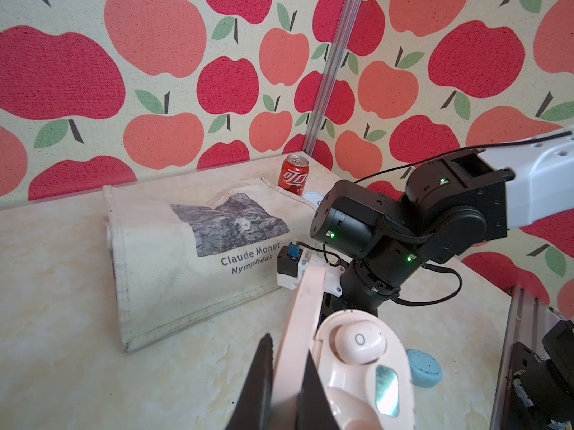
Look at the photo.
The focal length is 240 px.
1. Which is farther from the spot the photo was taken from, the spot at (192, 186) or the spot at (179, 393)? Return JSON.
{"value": "spot at (192, 186)"}
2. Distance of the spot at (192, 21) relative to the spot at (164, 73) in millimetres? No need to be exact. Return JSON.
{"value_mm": 115}
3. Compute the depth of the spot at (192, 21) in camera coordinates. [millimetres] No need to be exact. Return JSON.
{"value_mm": 489}
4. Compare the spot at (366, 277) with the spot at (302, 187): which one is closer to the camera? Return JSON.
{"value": "spot at (366, 277)"}
